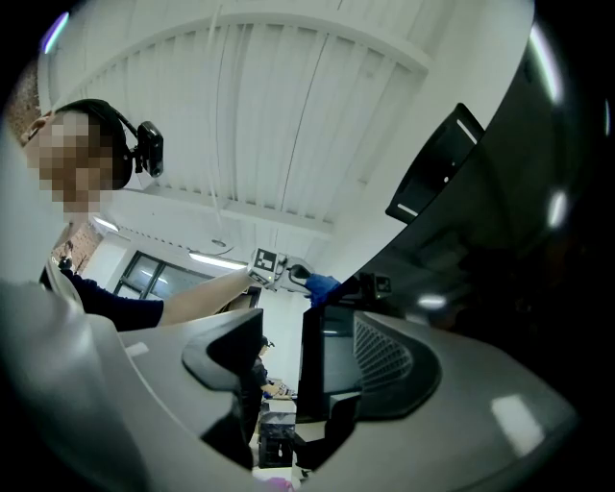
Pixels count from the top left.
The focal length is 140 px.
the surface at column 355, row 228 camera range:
1.36 m
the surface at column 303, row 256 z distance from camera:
2.44 m
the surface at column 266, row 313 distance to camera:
2.55 m
